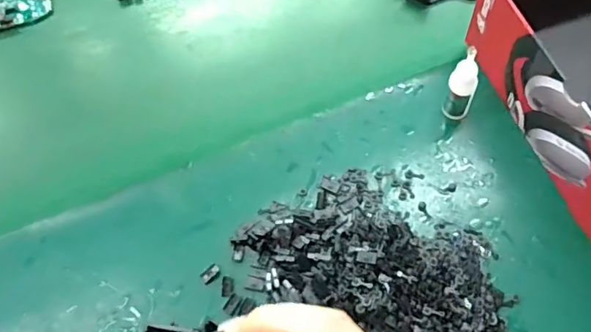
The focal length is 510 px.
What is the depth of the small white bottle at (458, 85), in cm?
40.1
